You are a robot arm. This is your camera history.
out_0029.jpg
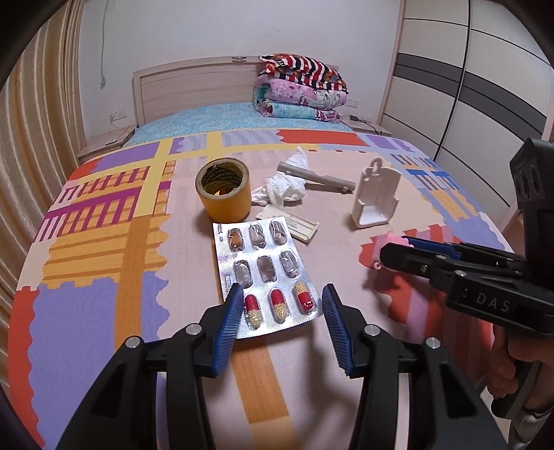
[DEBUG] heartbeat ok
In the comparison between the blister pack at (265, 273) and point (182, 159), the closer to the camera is the blister pack at (265, 273).
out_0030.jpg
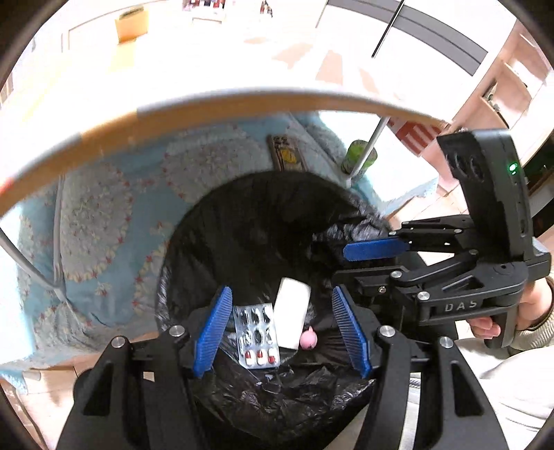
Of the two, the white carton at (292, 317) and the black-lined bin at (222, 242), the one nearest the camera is the black-lined bin.
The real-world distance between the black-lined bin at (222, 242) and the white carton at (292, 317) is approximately 15.2 cm.
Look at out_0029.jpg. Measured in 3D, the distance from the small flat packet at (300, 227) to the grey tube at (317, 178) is 7.3 cm.
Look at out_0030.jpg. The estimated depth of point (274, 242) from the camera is 26.1 cm.
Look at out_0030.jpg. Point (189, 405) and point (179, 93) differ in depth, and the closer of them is point (189, 405).
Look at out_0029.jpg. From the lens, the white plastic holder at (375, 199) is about 21.0 cm away.
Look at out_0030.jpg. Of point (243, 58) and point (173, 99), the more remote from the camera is point (243, 58).
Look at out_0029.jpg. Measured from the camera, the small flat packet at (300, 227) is 19.9 cm away.
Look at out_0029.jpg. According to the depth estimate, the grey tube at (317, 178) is 23.6 cm from the camera.
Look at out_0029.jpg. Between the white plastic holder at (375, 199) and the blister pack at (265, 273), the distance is 14.8 cm.
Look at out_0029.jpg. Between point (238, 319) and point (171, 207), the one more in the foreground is point (238, 319).
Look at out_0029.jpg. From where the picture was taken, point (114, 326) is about 11.2 cm away.
